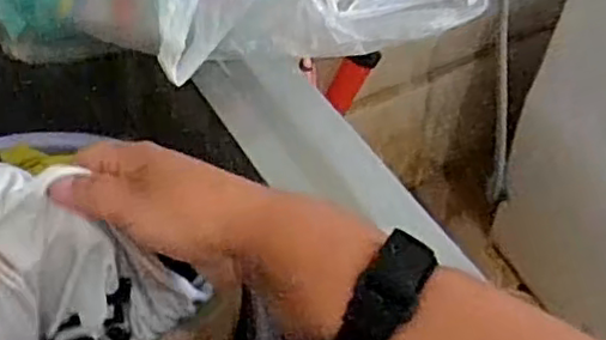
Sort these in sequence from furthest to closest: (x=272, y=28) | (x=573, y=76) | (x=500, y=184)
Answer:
(x=500, y=184)
(x=573, y=76)
(x=272, y=28)

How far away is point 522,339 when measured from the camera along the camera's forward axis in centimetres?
34.7

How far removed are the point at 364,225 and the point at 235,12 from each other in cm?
19.1

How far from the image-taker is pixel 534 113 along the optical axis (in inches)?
43.47

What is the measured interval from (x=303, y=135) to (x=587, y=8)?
58.4cm

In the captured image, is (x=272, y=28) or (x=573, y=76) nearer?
(x=272, y=28)

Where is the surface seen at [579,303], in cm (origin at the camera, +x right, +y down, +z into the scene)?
(39.7, 19.1, 121.6)

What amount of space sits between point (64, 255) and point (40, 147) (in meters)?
0.176

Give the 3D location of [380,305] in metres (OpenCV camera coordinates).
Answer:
(0.033, 0.061, 0.360)

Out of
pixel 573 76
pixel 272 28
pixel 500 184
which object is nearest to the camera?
pixel 272 28

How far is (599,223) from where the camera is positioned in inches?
43.09

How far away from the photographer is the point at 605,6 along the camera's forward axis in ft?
3.045

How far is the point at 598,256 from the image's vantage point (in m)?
1.127

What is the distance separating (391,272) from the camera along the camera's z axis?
1.191 ft

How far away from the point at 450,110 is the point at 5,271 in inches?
40.48

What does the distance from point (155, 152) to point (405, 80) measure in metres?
0.863

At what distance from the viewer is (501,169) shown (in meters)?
1.181

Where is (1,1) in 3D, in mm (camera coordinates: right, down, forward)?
(-232, -129, 533)

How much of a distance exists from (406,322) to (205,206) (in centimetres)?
10.8

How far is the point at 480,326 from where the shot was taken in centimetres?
35.1

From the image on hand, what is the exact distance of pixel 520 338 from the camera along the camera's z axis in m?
0.347
